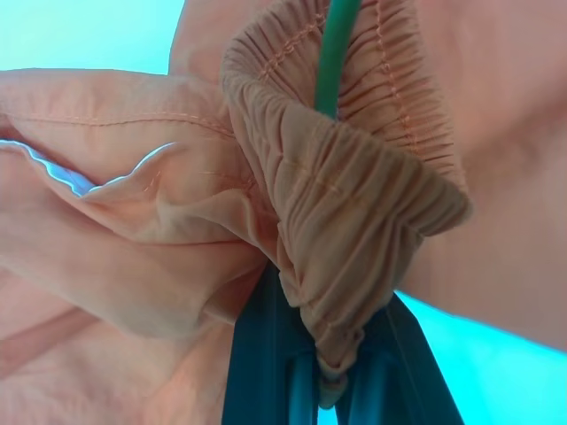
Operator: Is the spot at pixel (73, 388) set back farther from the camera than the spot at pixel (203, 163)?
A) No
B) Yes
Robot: B)
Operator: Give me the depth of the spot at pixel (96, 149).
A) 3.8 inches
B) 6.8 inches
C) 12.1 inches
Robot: A)
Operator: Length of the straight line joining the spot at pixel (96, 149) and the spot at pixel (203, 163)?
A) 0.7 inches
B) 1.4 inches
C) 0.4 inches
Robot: B)
